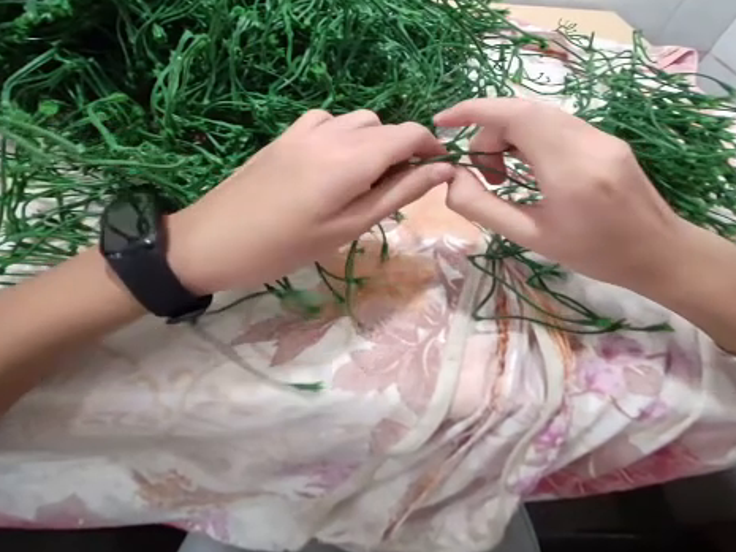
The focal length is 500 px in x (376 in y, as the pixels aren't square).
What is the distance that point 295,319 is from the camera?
0.25 meters

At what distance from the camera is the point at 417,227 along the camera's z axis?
287 millimetres

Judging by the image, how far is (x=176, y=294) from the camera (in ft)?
0.60

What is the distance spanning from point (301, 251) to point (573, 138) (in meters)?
0.11

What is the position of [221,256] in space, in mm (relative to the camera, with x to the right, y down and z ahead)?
(-51, -10, 177)

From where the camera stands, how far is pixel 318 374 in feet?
0.78

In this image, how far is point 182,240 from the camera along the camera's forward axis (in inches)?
6.99

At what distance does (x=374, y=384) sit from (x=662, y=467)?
0.19 meters

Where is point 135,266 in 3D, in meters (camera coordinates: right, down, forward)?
(-0.078, -0.005, 0.172)

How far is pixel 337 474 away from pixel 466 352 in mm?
125

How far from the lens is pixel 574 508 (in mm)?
1064

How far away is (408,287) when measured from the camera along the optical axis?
0.865ft

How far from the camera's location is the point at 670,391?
0.25m

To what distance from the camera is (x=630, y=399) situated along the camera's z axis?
0.24 m

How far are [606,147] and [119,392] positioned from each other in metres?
0.23

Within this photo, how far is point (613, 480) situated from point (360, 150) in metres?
0.31

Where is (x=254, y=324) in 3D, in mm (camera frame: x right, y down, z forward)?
(-52, 27, 247)
